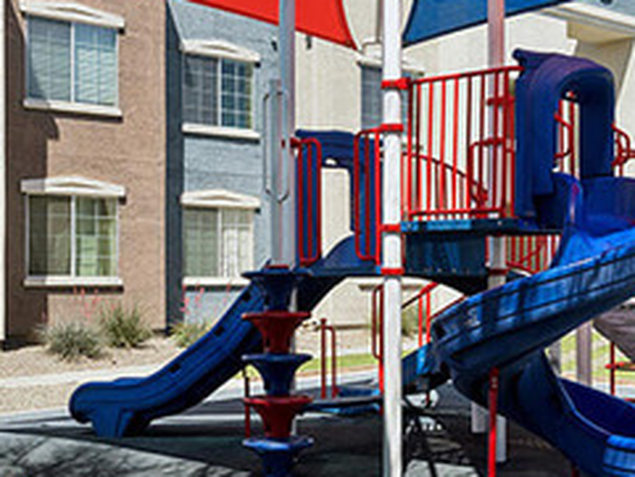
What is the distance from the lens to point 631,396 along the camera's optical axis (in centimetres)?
1536

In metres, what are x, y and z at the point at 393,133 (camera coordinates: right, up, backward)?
(0.58, 0.80, -8.68)

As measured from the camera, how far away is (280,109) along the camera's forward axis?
10.7 m

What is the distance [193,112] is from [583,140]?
57.7 ft

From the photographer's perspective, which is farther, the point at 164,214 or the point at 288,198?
the point at 164,214

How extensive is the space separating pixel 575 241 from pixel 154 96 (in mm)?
17400

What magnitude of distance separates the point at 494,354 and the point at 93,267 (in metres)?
16.6

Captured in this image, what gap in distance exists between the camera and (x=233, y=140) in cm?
2635

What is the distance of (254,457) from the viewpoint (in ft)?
34.0

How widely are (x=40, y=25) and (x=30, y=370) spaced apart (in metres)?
7.25

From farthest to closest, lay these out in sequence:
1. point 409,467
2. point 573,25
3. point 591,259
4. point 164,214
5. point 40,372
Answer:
point 573,25, point 164,214, point 40,372, point 409,467, point 591,259

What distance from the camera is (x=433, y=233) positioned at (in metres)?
9.06

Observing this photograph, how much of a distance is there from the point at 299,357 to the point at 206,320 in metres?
16.0

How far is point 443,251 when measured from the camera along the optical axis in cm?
907

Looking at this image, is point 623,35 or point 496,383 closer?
point 496,383

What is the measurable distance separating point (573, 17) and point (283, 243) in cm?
2270

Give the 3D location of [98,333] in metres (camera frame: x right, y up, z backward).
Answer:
(-4.15, -1.80, -21.59)

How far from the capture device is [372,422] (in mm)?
12790

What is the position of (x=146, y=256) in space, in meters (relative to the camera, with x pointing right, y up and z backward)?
(-3.63, -0.39, -24.11)

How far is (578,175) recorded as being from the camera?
9084 mm

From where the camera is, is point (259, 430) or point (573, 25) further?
point (573, 25)

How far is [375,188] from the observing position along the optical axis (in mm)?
9303

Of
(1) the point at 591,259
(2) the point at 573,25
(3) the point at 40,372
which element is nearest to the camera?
(1) the point at 591,259
